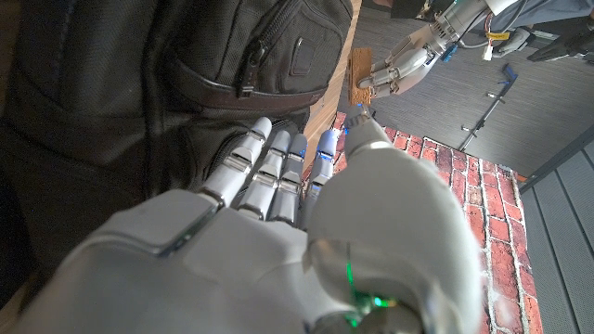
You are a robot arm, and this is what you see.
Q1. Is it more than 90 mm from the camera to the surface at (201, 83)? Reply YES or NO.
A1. YES

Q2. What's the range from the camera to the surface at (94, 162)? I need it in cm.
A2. 13.0 cm

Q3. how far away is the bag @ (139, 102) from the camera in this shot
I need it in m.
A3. 0.145 m

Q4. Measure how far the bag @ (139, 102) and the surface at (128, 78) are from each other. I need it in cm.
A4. 1.6 cm

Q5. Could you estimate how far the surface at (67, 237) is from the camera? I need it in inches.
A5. 5.6 in

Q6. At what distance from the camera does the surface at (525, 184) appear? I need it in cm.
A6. 186.6 cm

